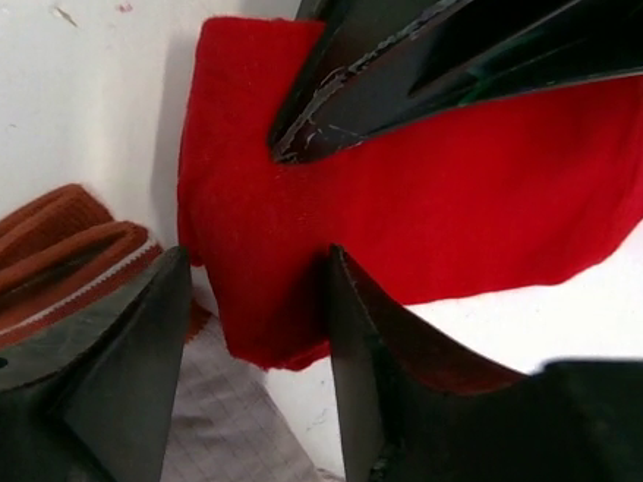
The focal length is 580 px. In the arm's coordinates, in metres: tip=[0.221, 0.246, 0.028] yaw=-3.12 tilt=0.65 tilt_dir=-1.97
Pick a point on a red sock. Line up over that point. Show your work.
Red sock: at (517, 192)
Where the gripper would land: (256, 261)
Gap right in the image ≈ 0.091 m
Gap up in the image ≈ 0.006 m
Image right, in the arm's axes = (cos(yaw), sin(yaw)) = (cos(-3.12), sin(-3.12)) = (-1.000, -0.022)
Image up, in the arm's axes = (-sin(yaw), cos(yaw)) = (0.022, -1.000)
Move = gap right × image right + gap up × image up = 0.091 × (-1.000, -0.022) + 0.006 × (0.022, -1.000) = (-0.091, -0.008) m
New position = tip + move = (0.221, 0.246) + (-0.091, -0.008) = (0.130, 0.238) m
Distance to move = √((-0.091)² + (-0.008)²) = 0.091 m
Lined up before the move (within 0.02 m)? 0.091 ≥ 0.02, so no
